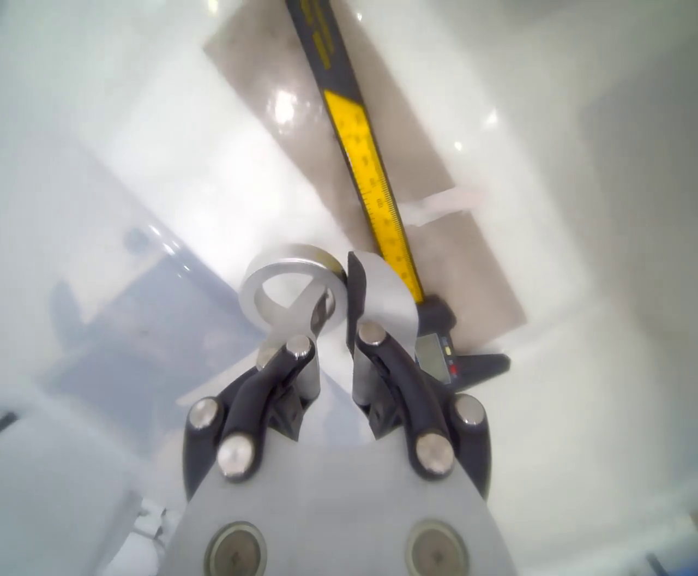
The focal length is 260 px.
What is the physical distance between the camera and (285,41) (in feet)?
0.35

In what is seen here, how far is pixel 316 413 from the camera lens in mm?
204

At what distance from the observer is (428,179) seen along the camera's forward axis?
0.13 m

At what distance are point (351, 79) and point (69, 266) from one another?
0.676ft

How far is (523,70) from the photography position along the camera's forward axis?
0.341 ft

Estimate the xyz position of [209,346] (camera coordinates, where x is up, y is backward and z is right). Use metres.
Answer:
(-0.048, -0.185, -0.092)

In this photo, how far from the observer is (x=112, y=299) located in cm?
17.3

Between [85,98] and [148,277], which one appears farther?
[148,277]

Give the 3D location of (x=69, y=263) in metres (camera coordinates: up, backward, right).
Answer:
(0.010, -0.164, -0.176)

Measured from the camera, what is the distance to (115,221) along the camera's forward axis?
14.8 centimetres

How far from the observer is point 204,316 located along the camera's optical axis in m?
0.17

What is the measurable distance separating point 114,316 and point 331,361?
0.16 m

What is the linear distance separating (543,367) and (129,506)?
472 millimetres

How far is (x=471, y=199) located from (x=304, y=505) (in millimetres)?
137

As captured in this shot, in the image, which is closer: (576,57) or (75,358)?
(576,57)

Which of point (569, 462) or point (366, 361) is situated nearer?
point (366, 361)

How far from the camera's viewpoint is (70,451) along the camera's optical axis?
267 millimetres
